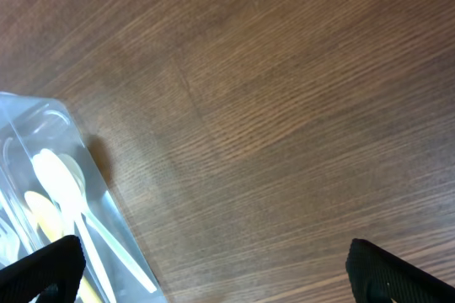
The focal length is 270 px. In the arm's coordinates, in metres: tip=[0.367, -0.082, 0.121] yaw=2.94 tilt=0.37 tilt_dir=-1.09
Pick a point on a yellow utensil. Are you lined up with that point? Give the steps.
Yellow utensil: pixel (44, 210)
Going straight down, the gripper lands at: (254, 170)
Error right in the image ≈ -0.204 m
Error up in the image ≈ -0.051 m
Image right, in the arm's axes = (cos(yaw), sin(yaw)) = (cos(2.94), sin(2.94)) = (-0.980, 0.200)
Image up, in the arm's axes = (-sin(yaw), cos(yaw)) = (-0.200, -0.980)
Move = error right · image right + error up · image up = -0.204 · (-0.980, 0.200) + (-0.051) · (-0.200, -0.980) = (0.210, 0.009) m
Goal = tip + move = (0.367, -0.082) + (0.210, 0.009) = (0.577, -0.073) m
Length of the move = √(0.210² + 0.009²) = 0.210 m
Lined up (within 0.02 m)? 0.210 ≥ 0.02, so no
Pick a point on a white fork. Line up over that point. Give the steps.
White fork: pixel (2, 241)
Going straight down, the gripper lands at: (254, 170)
Error right in the image ≈ -0.287 m
Error up in the image ≈ -0.103 m
Image right, in the arm's axes = (cos(yaw), sin(yaw)) = (cos(2.94), sin(2.94)) = (-0.980, 0.200)
Image up, in the arm's axes = (-sin(yaw), cos(yaw)) = (-0.200, -0.980)
Move = error right · image right + error up · image up = -0.287 · (-0.980, 0.200) + (-0.103) · (-0.200, -0.980) = (0.302, 0.044) m
Goal = tip + move = (0.367, -0.082) + (0.302, 0.044) = (0.669, -0.038) m
Length of the move = √(0.302² + 0.044²) = 0.305 m
Lined up before moving (within 0.02 m)? 0.305 ≥ 0.02, so no
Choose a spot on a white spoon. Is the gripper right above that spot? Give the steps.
White spoon: pixel (59, 183)
Going straight down, the gripper lands at: (254, 170)
Error right in the image ≈ -0.176 m
Error up in the image ≈ -0.020 m
Image right, in the arm's axes = (cos(yaw), sin(yaw)) = (cos(2.94), sin(2.94)) = (-0.980, 0.200)
Image up, in the arm's axes = (-sin(yaw), cos(yaw)) = (-0.200, -0.980)
Move = error right · image right + error up · image up = -0.176 · (-0.980, 0.200) + (-0.020) · (-0.200, -0.980) = (0.176, -0.016) m
Goal = tip + move = (0.367, -0.082) + (0.176, -0.016) = (0.543, -0.098) m
Length of the move = √(0.176² + (-0.016)²) = 0.177 m
Lined up (within 0.02 m)? 0.177 ≥ 0.02, so no
